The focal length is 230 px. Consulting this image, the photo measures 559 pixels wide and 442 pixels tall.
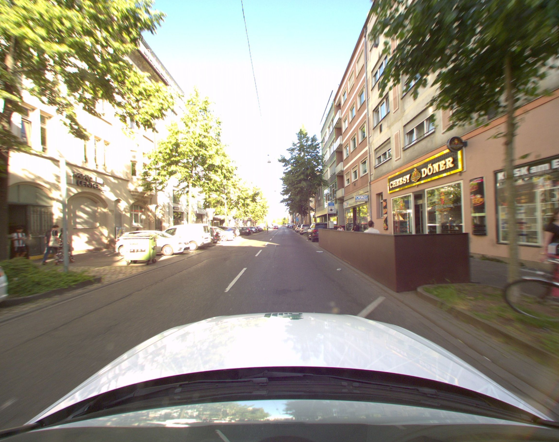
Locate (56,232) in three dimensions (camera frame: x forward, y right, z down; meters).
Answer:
(11.06, -10.51, 0.56)

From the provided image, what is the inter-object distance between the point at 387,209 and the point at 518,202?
841 centimetres

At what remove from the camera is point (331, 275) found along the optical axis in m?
7.07

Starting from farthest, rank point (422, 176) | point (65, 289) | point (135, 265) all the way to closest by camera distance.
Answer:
1. point (422, 176)
2. point (135, 265)
3. point (65, 289)

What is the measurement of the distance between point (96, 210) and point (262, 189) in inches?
1941

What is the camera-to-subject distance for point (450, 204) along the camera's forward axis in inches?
370

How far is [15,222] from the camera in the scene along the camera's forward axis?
13062 millimetres

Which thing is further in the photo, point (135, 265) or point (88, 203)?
point (88, 203)

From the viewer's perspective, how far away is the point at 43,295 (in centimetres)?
551

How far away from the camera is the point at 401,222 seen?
1418 cm

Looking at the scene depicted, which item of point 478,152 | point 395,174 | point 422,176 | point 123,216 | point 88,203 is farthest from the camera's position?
point 123,216

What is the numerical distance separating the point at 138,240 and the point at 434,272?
35.2ft

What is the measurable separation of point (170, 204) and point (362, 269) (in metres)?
24.0

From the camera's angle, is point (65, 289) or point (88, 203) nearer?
point (65, 289)

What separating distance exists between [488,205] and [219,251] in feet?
42.5

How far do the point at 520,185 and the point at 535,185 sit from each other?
17.5 inches

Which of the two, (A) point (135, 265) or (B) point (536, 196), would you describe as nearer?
(B) point (536, 196)

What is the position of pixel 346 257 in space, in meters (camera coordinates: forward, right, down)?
(9.24, 2.64, 1.42)

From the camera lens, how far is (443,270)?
17.0ft

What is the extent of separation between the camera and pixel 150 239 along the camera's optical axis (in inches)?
403

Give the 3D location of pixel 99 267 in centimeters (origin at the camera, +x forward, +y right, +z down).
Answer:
(962, -738, 190)

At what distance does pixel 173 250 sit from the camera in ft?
43.4

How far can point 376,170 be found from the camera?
16919 mm
